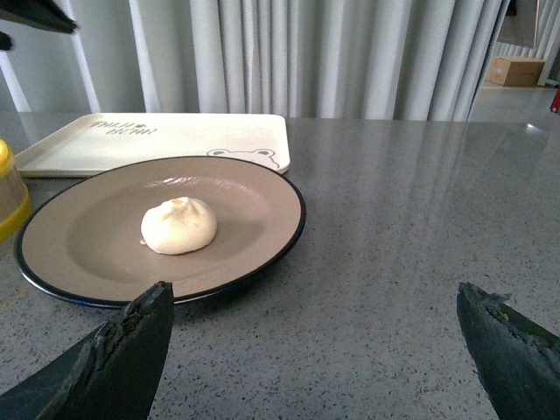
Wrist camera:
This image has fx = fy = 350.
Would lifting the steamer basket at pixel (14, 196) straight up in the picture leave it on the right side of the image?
no

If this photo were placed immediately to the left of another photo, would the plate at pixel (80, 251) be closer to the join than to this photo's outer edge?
no

